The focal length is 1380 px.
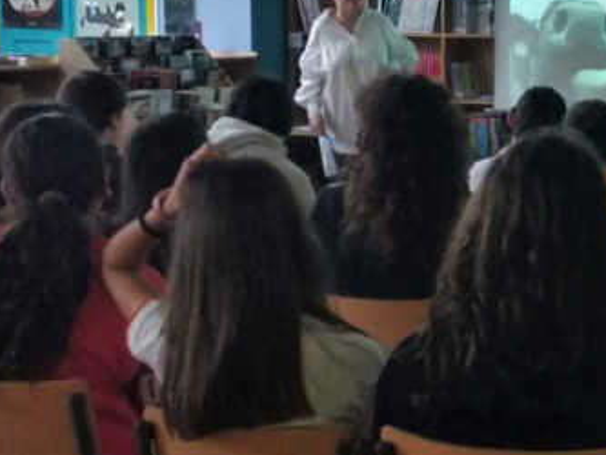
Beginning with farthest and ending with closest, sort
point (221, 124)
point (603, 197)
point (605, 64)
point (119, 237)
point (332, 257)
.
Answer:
point (605, 64) > point (221, 124) > point (332, 257) > point (119, 237) > point (603, 197)

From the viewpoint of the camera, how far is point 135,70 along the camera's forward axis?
6.68 metres

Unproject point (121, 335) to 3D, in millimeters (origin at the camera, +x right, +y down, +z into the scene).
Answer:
(-325, 193, 2459)

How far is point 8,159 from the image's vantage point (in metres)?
2.71

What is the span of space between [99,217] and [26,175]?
649mm

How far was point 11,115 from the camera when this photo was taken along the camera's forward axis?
3.69 metres

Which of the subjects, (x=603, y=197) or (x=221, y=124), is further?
(x=221, y=124)

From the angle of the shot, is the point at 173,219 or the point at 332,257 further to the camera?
the point at 332,257

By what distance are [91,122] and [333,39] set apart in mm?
2540

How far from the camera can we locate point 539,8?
669cm

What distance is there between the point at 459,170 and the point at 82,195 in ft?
3.37

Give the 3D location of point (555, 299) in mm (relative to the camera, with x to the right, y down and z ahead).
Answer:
(354, 100, 1942)

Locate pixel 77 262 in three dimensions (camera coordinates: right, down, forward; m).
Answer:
(-0.39, 0.06, 2.40)

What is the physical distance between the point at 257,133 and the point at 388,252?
1010 mm

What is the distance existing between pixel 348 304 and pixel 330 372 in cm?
87

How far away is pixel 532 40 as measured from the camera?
22.1ft

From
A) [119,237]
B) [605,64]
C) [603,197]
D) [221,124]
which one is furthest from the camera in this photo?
[605,64]

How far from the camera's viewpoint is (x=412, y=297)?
3.11 metres

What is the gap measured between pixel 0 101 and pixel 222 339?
4.36m

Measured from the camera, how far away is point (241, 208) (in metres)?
2.10

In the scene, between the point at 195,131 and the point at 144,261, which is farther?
the point at 195,131

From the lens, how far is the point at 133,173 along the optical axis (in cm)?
326

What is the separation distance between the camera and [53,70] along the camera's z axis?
640cm
